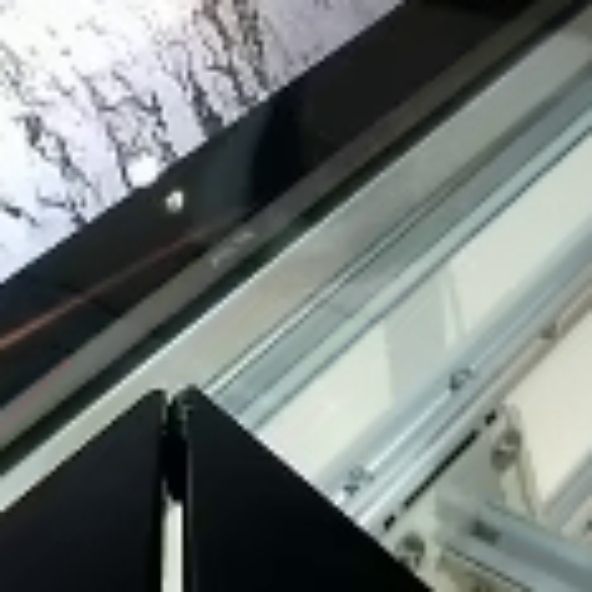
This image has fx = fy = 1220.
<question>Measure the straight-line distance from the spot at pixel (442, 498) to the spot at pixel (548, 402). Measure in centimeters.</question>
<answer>The distance from the spot at pixel (442, 498) to the spot at pixel (548, 402) is 8.9 cm.</answer>
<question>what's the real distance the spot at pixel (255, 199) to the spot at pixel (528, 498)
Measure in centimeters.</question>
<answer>The direct distance between the spot at pixel (255, 199) and the spot at pixel (528, 498) works out to 21.3 cm.</answer>
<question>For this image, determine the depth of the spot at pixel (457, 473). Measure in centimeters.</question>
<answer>From where the picture was taken, the spot at pixel (457, 473) is about 53.2 cm away.</answer>
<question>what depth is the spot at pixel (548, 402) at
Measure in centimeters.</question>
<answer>The spot at pixel (548, 402) appears at a camera distance of 58.5 cm.</answer>
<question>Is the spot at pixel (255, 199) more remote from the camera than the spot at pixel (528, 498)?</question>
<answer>no</answer>
